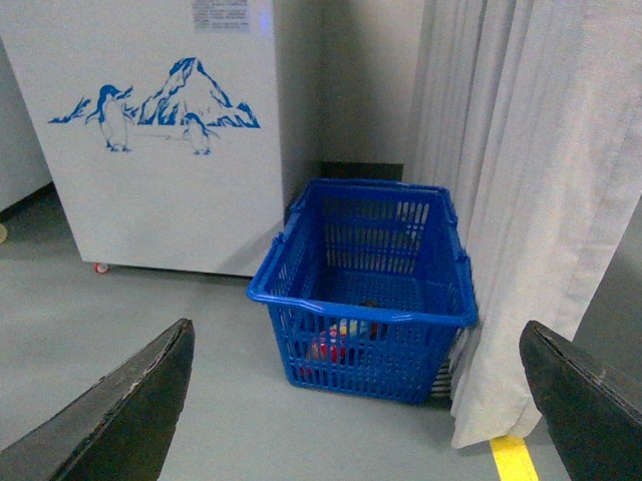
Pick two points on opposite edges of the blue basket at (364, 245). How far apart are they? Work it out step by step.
Real size ≈ 33.0 cm
Opposite edges: (255, 274), (474, 301)
Apparent size = √((474 − 255)² + (301 − 274)²) = 221 px
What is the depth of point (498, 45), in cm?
49.1
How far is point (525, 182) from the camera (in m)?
0.413
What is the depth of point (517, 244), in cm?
43.1
